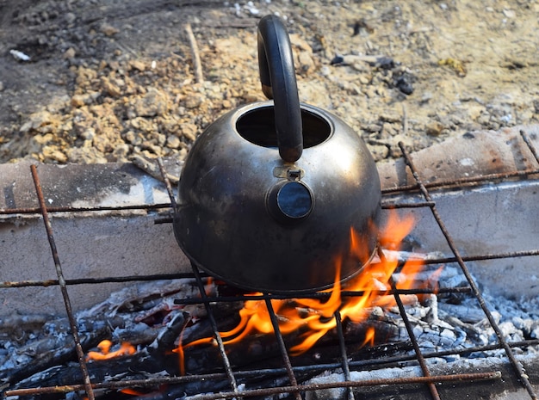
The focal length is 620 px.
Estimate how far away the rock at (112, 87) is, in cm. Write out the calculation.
Edges: (100, 78), (120, 95)
Physical span ≈ 14.4 cm
Span in the image = sqrt((120 - 100)^2 + (95 - 78)^2) = 26 px
Distance from the camera = focal length * physical span / span in the image = 620 * 14.4 / 26 = 343.4 cm
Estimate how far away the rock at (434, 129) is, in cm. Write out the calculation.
Edges: (425, 128), (443, 128)
Physical span ≈ 9.3 cm
Span in the image = 443 - 425 = 18 px
Distance from the camera = focal length * physical span / span in the image = 620 * 9.3 / 18 = 320.3 cm
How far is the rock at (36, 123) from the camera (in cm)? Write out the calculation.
Edges: (19, 130), (52, 115)
Physical span ≈ 19.0 cm
Span in the image = sqrt((52 - 19)^2 + (130 - 115)^2) = 36 px
Distance from the camera = focal length * physical span / span in the image = 620 * 19.0 / 36 = 327.2 cm
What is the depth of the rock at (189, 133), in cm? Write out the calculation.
Edges: (190, 123), (190, 141)
Physical span ≈ 8.9 cm
Span in the image = 141 - 123 = 18 px
Distance from the camera = focal length * physical span / span in the image = 620 * 8.9 / 18 = 306.6 cm
